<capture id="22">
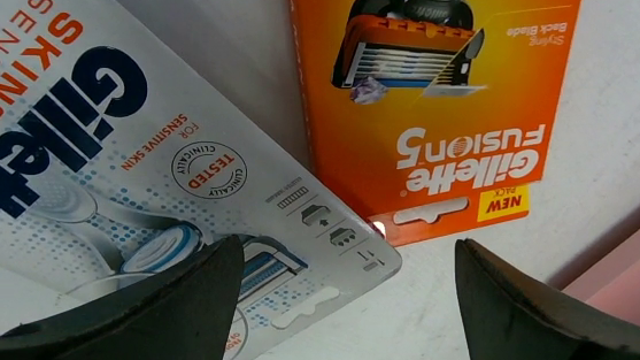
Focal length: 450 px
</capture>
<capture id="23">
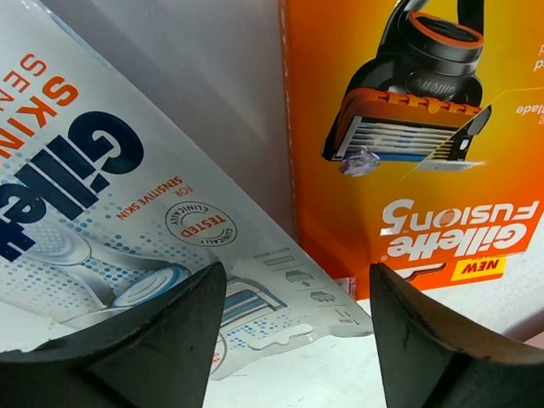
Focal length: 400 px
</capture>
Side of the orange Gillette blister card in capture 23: right.
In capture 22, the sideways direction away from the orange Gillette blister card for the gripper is left.
